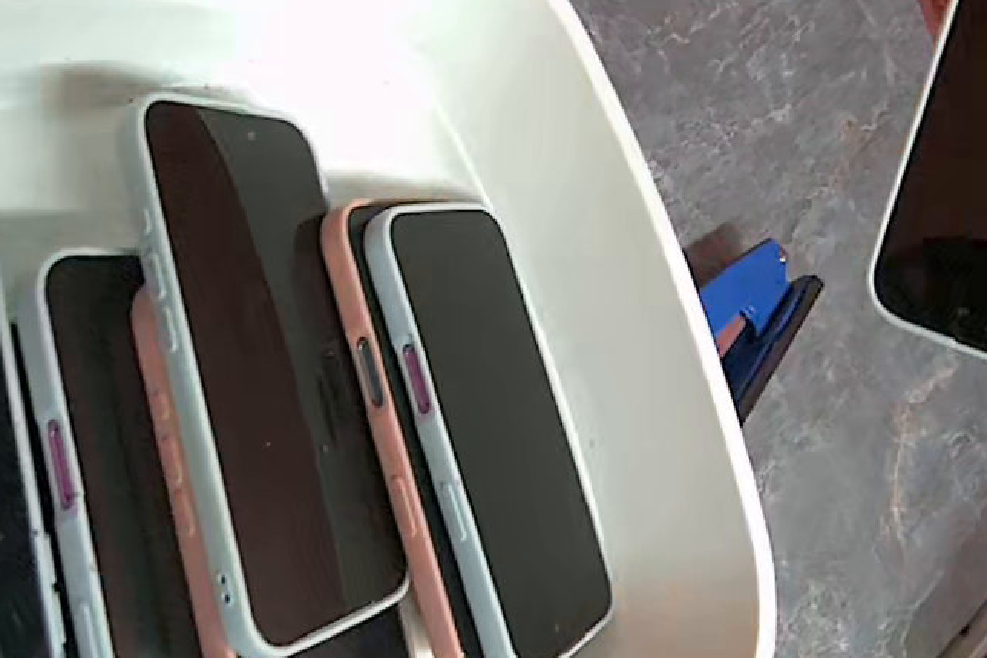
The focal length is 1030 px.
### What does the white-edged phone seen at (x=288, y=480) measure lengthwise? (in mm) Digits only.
150

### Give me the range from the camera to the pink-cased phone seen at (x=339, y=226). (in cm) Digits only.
33.0

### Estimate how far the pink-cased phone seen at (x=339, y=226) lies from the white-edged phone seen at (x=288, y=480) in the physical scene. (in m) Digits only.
0.079

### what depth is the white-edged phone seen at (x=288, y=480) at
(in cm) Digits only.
29.3

